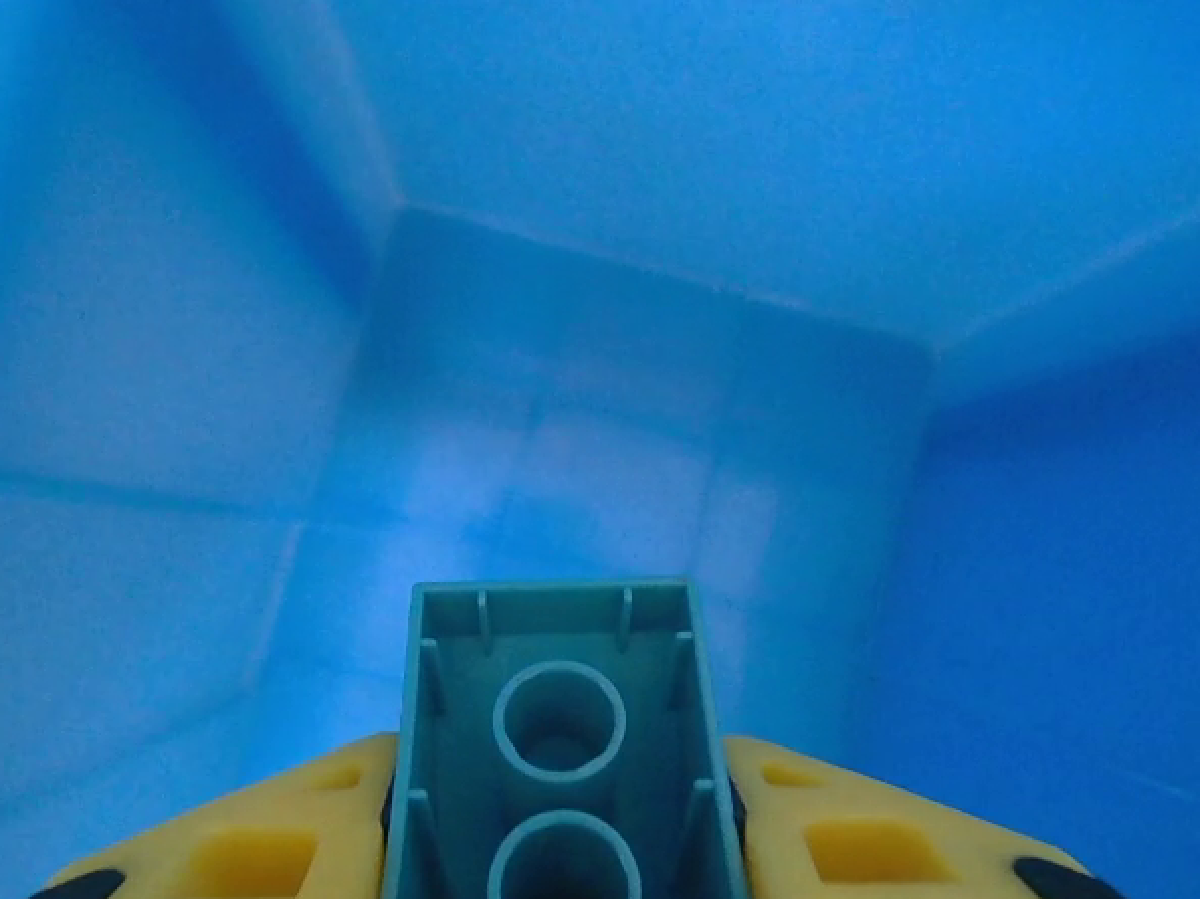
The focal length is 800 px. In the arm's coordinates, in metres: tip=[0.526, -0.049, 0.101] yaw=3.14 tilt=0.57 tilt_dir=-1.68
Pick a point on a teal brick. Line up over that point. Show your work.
Teal brick: at (558, 811)
Spot straight below the gripper: (568, 779)
Error right in the picture ≈ -0.002 m
Error up in the picture ≈ 0.000 m
Picture right, in the arm's axes = (cos(yaw), sin(yaw)) = (cos(3.14), sin(3.14)) = (-1.000, 0.002)
Picture up, in the arm's axes = (-sin(yaw), cos(yaw)) = (-0.002, -1.000)
Move = error right · picture right + error up · picture up = -0.002 · (-1.000, 0.002) + 0.000 · (-0.002, -1.000) = (0.002, 0.000) m
New position = tip + move = (0.526, -0.049) + (0.002, 0.000) = (0.528, -0.049) m
Distance to move = √(0.002² + 0.000²) = 0.002 m
Lined up before moving (within 0.02 m)? 0.002 < 0.02, so yes
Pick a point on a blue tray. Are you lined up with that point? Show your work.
Blue tray: at (615, 405)
Spot straight below the gripper: (568, 779)
Error right in the picture ≈ 0.016 m
Error up in the picture ≈ 0.060 m
Picture right, in the arm's axes = (cos(yaw), sin(yaw)) = (cos(3.14), sin(3.14)) = (-1.000, 0.002)
Picture up, in the arm's axes = (-sin(yaw), cos(yaw)) = (-0.002, -1.000)
Move = error right · picture right + error up · picture up = 0.016 · (-1.000, 0.002) + 0.060 · (-0.002, -1.000) = (-0.016, -0.060) m
New position = tip + move = (0.526, -0.049) + (-0.016, -0.060) = (0.510, -0.109) m
Distance to move = √((-0.016)² + (-0.060)²) = 0.062 m
Lined up (within 0.02 m)? 0.062 ≥ 0.02, so no
